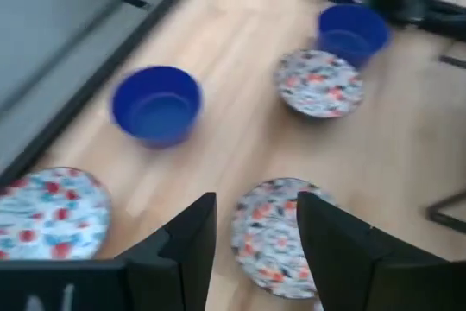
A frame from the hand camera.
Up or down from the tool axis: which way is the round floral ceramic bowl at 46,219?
Down

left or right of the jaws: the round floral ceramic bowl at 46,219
Left

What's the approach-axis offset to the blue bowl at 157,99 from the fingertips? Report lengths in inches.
12.6 in

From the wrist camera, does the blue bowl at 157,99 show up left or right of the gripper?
Left

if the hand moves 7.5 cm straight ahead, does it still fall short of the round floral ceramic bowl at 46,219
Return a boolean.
True

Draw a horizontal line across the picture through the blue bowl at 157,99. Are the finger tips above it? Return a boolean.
False

